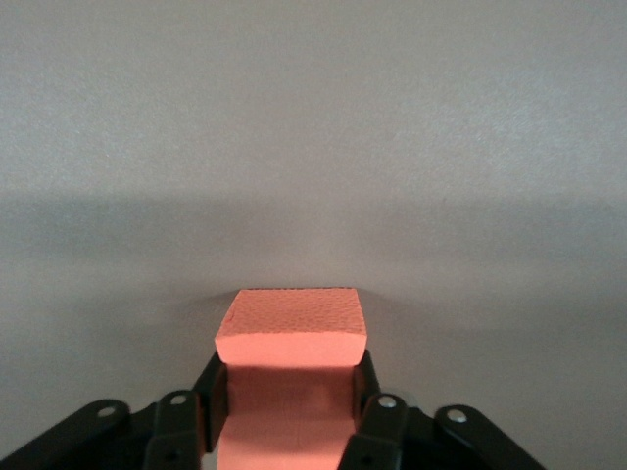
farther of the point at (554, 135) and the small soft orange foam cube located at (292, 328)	point at (554, 135)
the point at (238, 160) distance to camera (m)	0.185
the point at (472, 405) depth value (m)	0.204
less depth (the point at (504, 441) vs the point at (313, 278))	point at (504, 441)
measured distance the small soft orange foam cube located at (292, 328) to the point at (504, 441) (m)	0.077
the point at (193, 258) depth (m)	0.192
